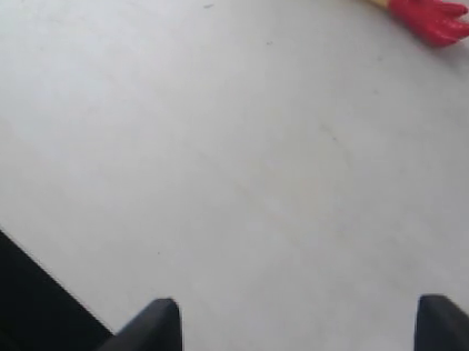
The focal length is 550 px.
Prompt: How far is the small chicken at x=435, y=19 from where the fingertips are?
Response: around 21.8 centimeters

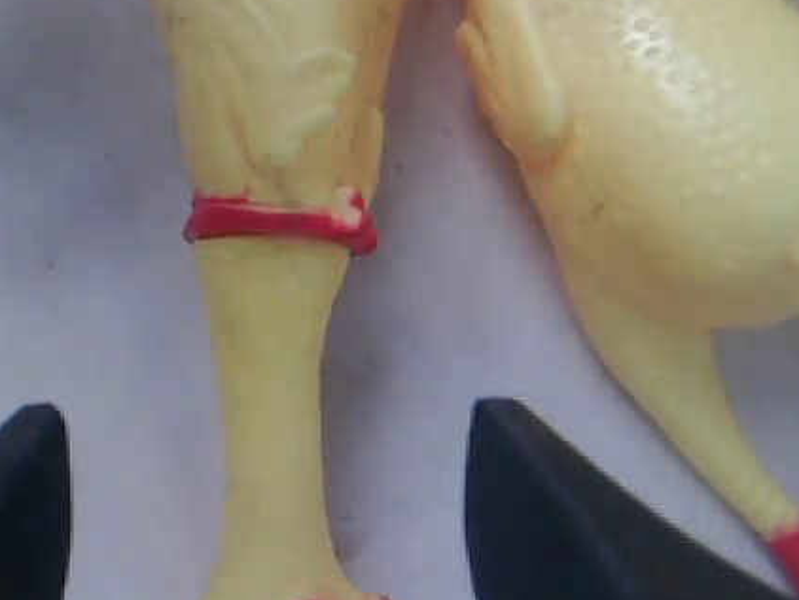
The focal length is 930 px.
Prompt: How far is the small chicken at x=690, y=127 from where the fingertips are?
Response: around 15.0 centimeters

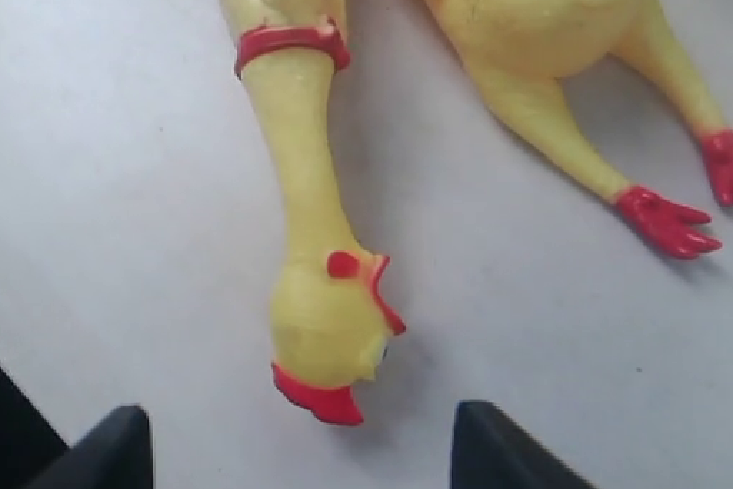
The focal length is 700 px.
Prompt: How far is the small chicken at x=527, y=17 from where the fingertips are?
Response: around 23.5 centimeters

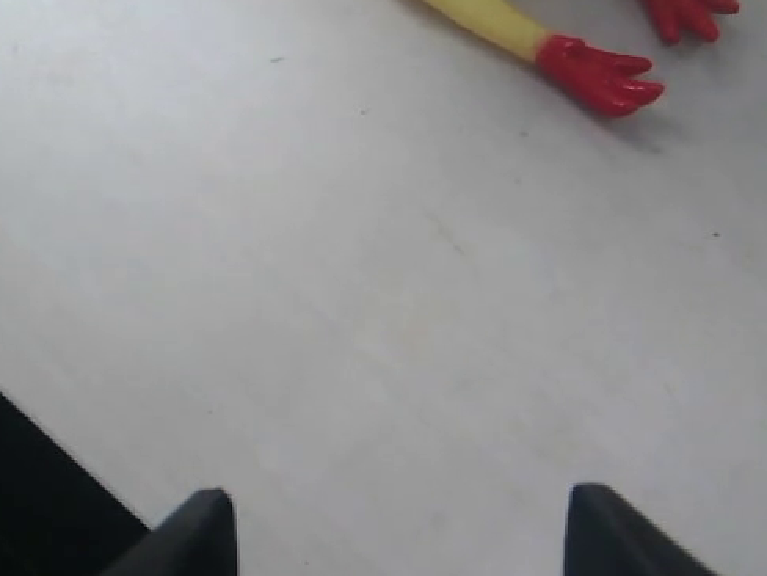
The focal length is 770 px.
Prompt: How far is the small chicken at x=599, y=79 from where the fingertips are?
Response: around 21.9 centimeters

